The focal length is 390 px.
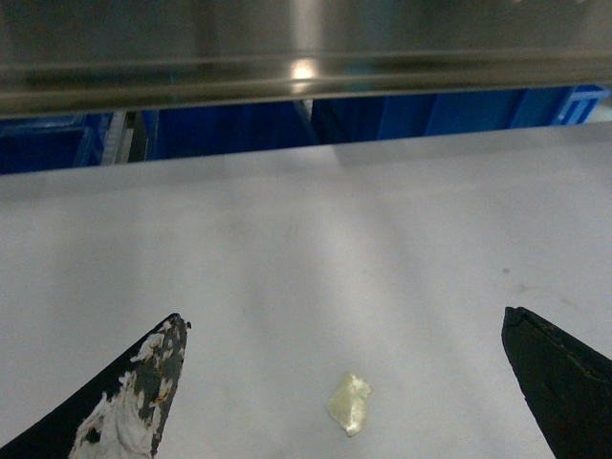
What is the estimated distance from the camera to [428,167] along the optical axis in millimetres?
388

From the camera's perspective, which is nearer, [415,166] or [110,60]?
[110,60]

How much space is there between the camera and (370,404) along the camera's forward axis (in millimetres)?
242

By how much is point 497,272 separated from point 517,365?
242 millimetres

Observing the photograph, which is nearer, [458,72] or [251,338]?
[251,338]

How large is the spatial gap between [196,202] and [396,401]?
221 mm

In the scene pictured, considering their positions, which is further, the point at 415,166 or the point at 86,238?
the point at 415,166

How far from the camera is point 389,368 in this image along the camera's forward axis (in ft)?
0.844

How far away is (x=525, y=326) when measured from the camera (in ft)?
0.315

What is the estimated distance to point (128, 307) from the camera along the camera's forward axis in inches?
10.54

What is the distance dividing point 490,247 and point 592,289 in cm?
8.6

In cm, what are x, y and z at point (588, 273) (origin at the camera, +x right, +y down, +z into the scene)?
(23.3, 3.1, 32.6)

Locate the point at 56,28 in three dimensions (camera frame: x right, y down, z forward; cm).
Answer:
(-15.3, -12.5, 23.0)

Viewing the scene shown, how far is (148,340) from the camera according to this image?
85mm

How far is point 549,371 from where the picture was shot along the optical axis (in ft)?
0.282

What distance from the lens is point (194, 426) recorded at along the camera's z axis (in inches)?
8.86

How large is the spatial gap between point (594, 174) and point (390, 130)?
36.8cm
